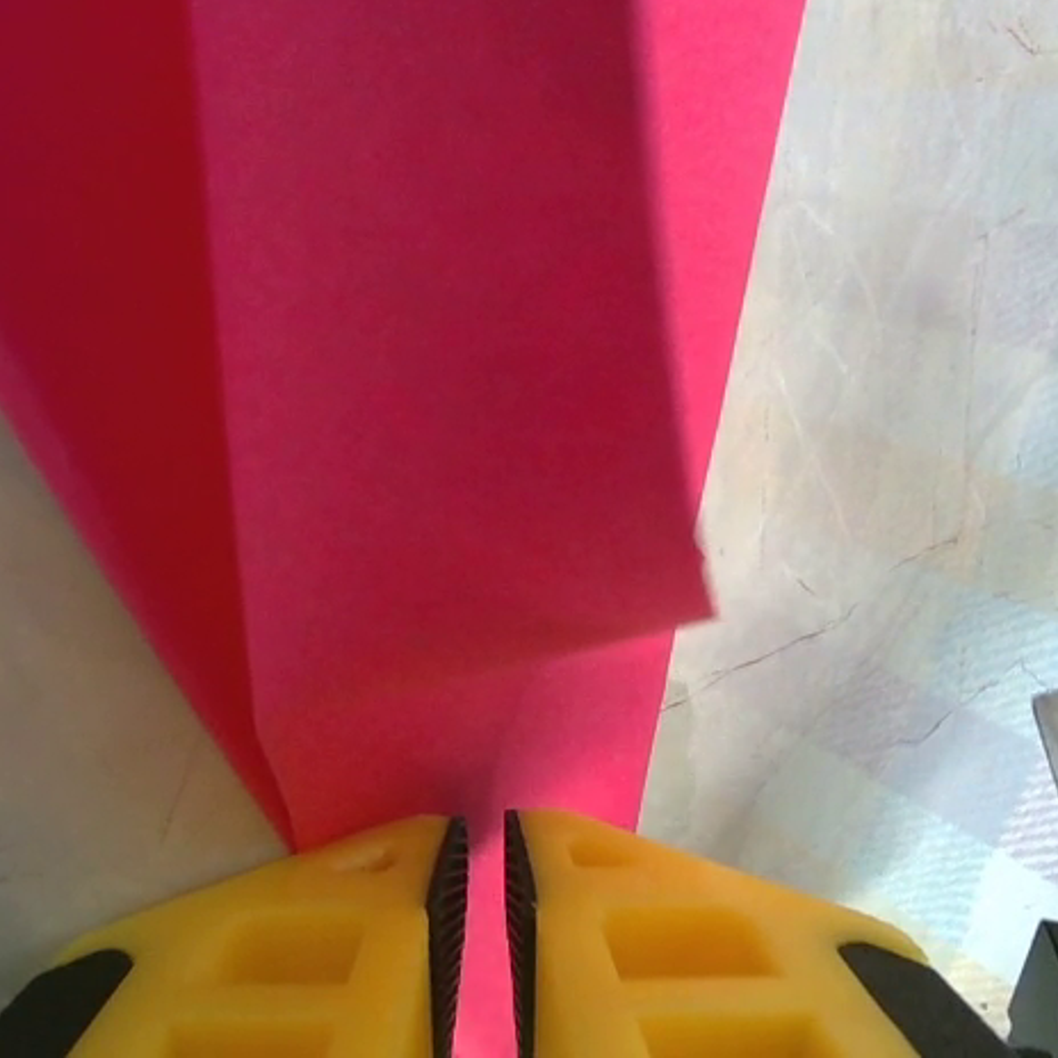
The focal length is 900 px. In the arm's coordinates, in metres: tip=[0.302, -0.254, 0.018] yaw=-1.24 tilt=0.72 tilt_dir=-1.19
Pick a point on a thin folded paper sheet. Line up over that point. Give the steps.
Thin folded paper sheet: pixel (438, 375)
Spot straight below the gripper: (473, 848)
Gap right in the picture ≈ -0.005 m
Gap up in the picture ≈ 0.051 m
Picture right, in the arm's axes = (cos(yaw), sin(yaw)) = (cos(-1.24), sin(-1.24)) = (0.325, -0.946)
Picture up, in the arm's axes = (-sin(yaw), cos(yaw)) = (0.946, 0.325)
Move = gap right × picture right + gap up × picture up = -0.005 × (0.325, -0.946) + 0.051 × (0.946, 0.325) = (0.047, 0.021) m
New position = tip + move = (0.302, -0.254) + (0.047, 0.021) = (0.349, -0.233) m
Length of the move = √(0.047² + 0.021²) = 0.051 m
Lined up to begin with (within 0.02 m)? 0.051 ≥ 0.02, so no
